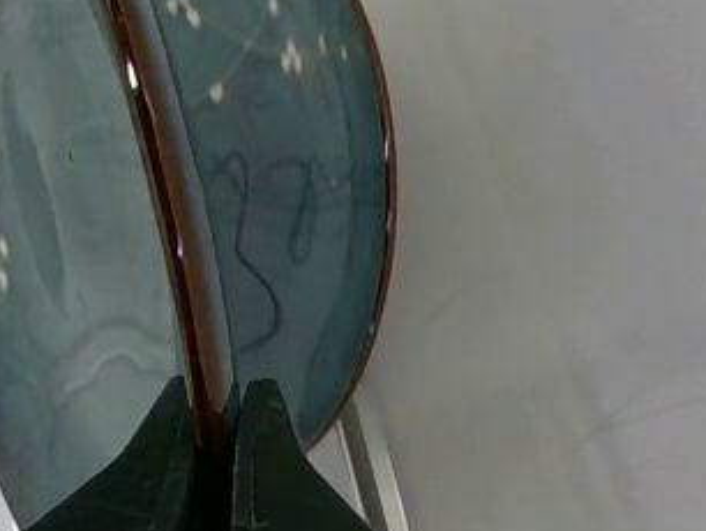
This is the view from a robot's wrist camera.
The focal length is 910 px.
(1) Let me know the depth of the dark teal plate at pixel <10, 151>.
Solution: roughly 17.7 cm
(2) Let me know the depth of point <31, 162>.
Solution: roughly 16.9 cm
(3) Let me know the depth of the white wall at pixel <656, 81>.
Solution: roughly 28.4 cm
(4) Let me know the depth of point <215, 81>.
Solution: roughly 36.3 cm
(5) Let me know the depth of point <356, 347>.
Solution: roughly 27.6 cm
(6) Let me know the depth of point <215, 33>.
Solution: roughly 35.5 cm
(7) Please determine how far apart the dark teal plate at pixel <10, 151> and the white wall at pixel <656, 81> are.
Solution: roughly 19.5 cm
